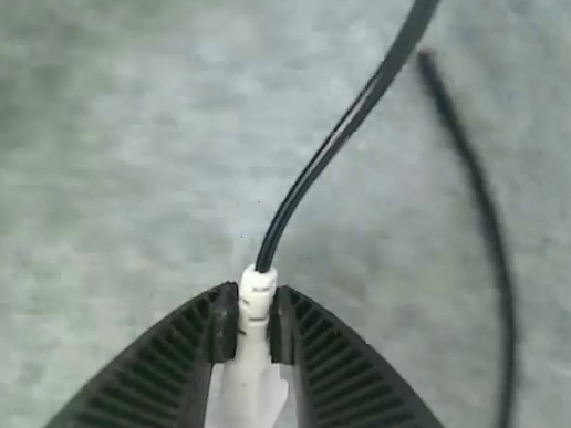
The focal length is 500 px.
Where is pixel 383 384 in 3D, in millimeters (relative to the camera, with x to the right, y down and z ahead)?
(18, 32, 93)

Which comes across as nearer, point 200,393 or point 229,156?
point 200,393

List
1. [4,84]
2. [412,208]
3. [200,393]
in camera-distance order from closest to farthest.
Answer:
[200,393] < [4,84] < [412,208]

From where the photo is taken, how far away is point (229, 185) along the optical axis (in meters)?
0.145

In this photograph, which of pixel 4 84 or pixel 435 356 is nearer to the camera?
pixel 4 84

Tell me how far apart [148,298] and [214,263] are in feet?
0.070

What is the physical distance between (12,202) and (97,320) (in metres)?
0.040

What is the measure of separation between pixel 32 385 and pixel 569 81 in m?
0.187

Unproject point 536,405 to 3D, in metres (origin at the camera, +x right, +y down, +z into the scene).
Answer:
(0.089, 0.068, 0.176)

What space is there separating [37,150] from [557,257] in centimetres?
16.4

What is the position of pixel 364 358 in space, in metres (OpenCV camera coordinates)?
(0.016, 0.029, 0.100)

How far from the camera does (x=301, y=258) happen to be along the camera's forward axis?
5.99 inches

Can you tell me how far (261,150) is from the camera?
14.5 cm

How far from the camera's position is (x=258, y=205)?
0.483ft

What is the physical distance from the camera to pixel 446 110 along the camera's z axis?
15.2 centimetres

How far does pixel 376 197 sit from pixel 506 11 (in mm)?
67

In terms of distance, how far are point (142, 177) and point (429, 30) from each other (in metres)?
0.094

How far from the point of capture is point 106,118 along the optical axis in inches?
5.36

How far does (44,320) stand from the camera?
0.142m

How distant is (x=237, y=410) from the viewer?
5.15 inches

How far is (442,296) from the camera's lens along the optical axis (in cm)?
16.3

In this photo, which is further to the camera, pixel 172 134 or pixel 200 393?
pixel 172 134

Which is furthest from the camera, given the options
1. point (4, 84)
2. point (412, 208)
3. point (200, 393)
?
point (412, 208)
